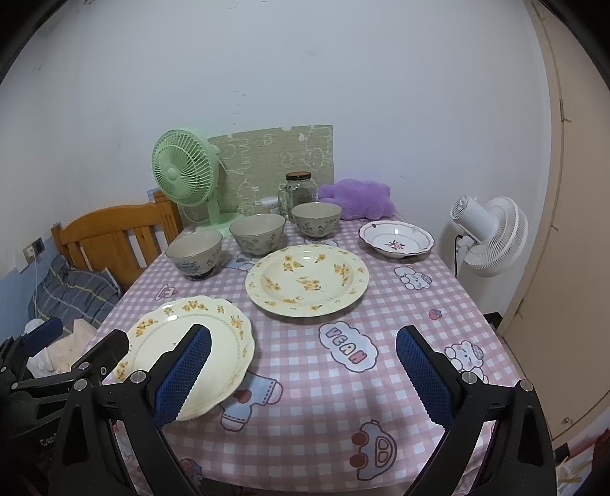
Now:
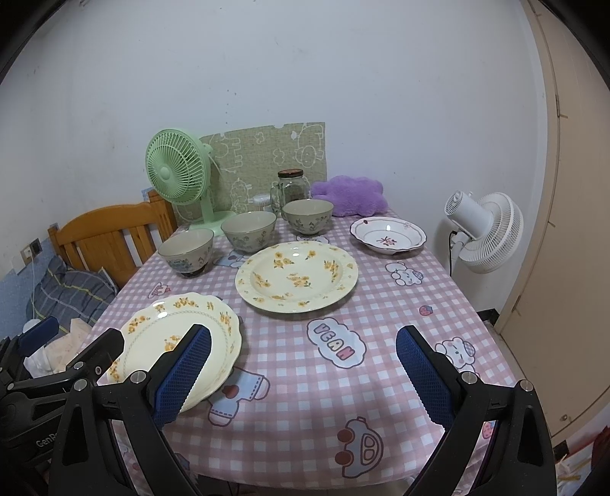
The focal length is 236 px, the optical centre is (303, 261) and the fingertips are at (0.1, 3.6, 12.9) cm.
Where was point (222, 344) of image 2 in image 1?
[234, 348]
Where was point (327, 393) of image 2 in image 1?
[340, 396]
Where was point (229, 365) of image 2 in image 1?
[243, 370]
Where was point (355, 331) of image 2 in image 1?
[367, 335]
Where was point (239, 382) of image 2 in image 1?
[252, 386]
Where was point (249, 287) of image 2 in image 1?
[260, 290]
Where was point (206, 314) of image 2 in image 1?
[216, 317]
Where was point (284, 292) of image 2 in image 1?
[295, 296]
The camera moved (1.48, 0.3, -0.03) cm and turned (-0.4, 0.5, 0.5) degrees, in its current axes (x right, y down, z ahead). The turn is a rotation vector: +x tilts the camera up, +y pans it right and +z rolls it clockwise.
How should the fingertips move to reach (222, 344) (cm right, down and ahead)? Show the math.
Same point in image 1: (234, 348)
Lens distortion: too large to triangulate
Depth by eye ≈ 28.7 cm
Right of the camera ≈ -10.7 cm
Down from the camera ≈ 11.0 cm
From the fingertips = (right, down, depth) − fingertips = (-10.7, 11.0, 28.7) − (0.1, 3.6, 12.9) = (-10.8, 7.4, 15.8) cm
Is that point where the fingertips would close? no
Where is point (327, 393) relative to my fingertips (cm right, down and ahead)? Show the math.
Same point in image 1: (340, 396)
Lens distortion: too large to triangulate
Depth by eye ≈ 23.5 cm
Right of the camera ≈ 2.7 cm
Down from the camera ≈ 14.8 cm
From the fingertips = (right, down, depth) − fingertips = (2.7, 14.8, 23.5) − (0.1, 3.6, 12.9) = (2.6, 11.2, 10.6) cm
Is that point where the fingertips would close? no
